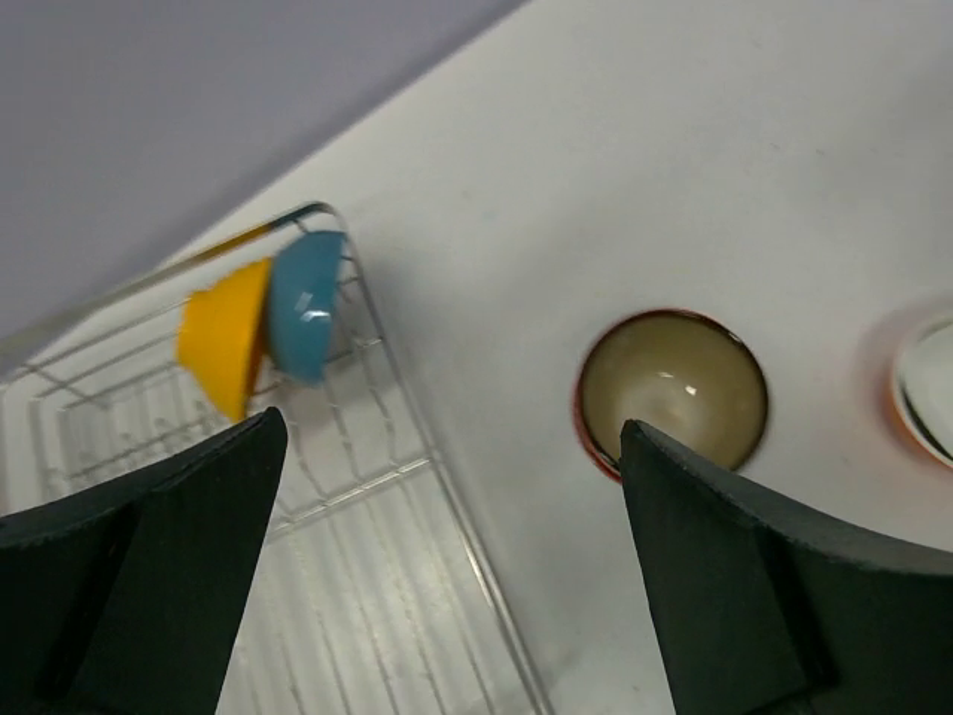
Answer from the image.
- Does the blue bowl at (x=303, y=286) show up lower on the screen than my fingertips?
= no
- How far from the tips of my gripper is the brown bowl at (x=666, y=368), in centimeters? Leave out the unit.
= 28.1
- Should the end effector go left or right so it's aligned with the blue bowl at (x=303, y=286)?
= left
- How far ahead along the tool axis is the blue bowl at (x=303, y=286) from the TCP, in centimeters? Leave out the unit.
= 19.7
